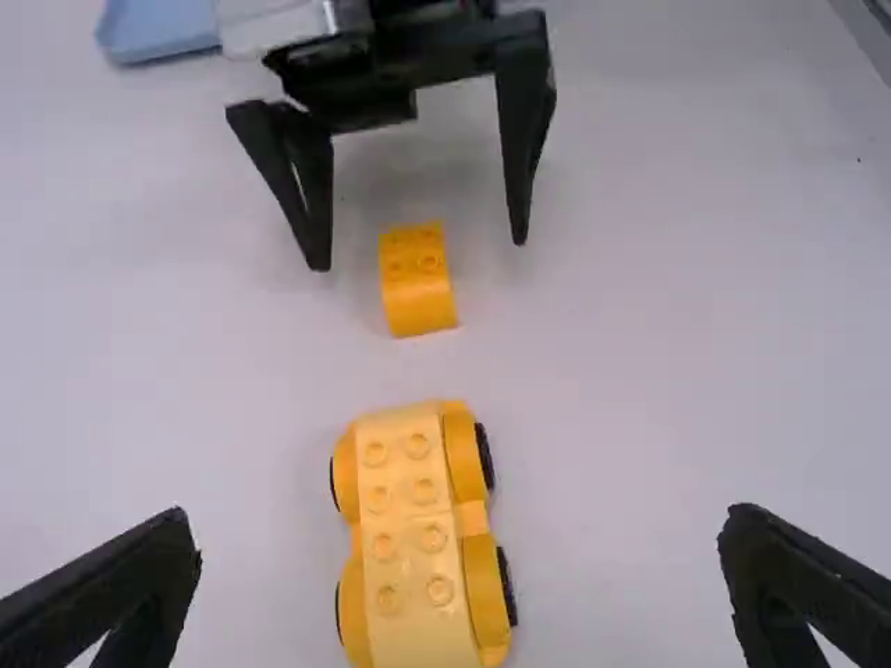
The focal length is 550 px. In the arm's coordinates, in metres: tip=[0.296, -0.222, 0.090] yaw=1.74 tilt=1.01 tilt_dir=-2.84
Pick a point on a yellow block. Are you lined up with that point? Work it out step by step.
Yellow block: at (415, 284)
Spot straight below the gripper: (529, 601)
Offset right in the image ≈ -0.040 m
Offset up in the image ≈ 0.131 m
Image right, in the arm's axes = (cos(yaw), sin(yaw)) = (cos(1.74), sin(1.74)) = (-0.168, 0.986)
Image up, in the arm's axes = (-sin(yaw), cos(yaw)) = (-0.986, -0.168)
Move = offset right × image right + offset up × image up = -0.040 × (-0.168, 0.986) + 0.131 × (-0.986, -0.168) = (-0.122, -0.061) m
Target = tip + move = (0.296, -0.222) + (-0.122, -0.061) = (0.174, -0.283) m
Distance to move = √((-0.122)² + (-0.061)²) = 0.136 m
Lined up (within 0.02 m)? 0.136 ≥ 0.02, so no
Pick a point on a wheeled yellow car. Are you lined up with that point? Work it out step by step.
Wheeled yellow car: at (425, 592)
Spot straight below the gripper: (529, 601)
Offset right in the image ≈ -0.029 m
Offset up in the image ≈ 0.000 m
Image right, in the arm's axes = (cos(yaw), sin(yaw)) = (cos(1.74), sin(1.74)) = (-0.168, 0.986)
Image up, in the arm's axes = (-sin(yaw), cos(yaw)) = (-0.986, -0.168)
Move = offset right × image right + offset up × image up = -0.029 × (-0.168, 0.986) + 0.000 × (-0.986, -0.168) = (0.005, -0.029) m
Target = tip + move = (0.296, -0.222) + (0.005, -0.029) = (0.301, -0.251) m
Distance to move = √(0.005² + (-0.029)²) = 0.029 m
Lined up (within 0.02 m)? 0.029 ≥ 0.02, so no
